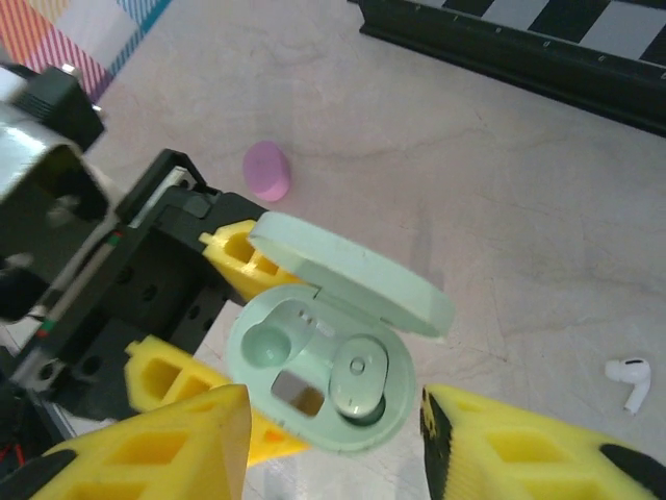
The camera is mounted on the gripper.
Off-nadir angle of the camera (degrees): 30
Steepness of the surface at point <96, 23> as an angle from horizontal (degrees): 90
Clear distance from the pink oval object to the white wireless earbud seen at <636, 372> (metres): 0.280
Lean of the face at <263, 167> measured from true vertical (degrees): 89
